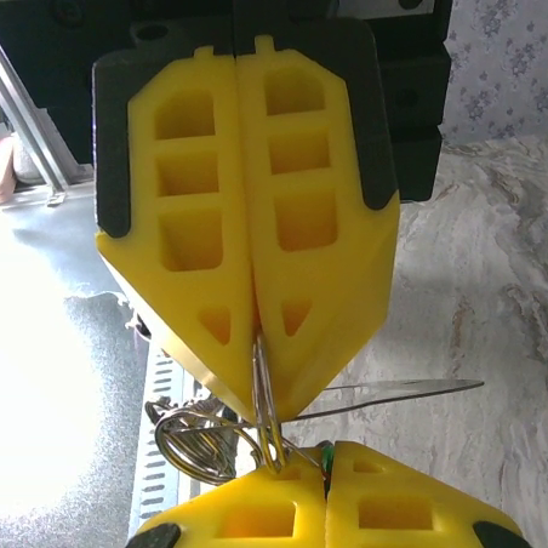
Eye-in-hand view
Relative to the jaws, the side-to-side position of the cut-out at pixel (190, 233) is 2 cm left.
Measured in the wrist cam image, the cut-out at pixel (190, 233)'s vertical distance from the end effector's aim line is 5 cm up.
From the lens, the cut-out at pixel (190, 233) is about 8 cm away.
